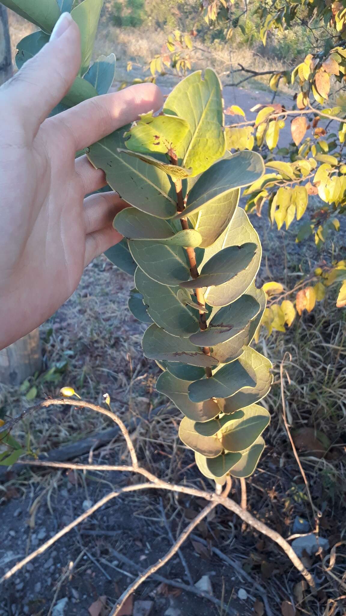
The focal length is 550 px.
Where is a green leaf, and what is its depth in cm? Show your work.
Position in the image: (199, 119)
Endpoints: (196, 71), (201, 172)
Apparent size = √((201 - 196)² + (172 - 71)²) = 101 px
Physical size ≈ 6.3 cm
Distance = focal length × physical size / apparent size = 550 × 6.3 / 101 = 34.3 cm
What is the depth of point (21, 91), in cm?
46.7
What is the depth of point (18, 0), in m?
0.382
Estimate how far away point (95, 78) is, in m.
0.448
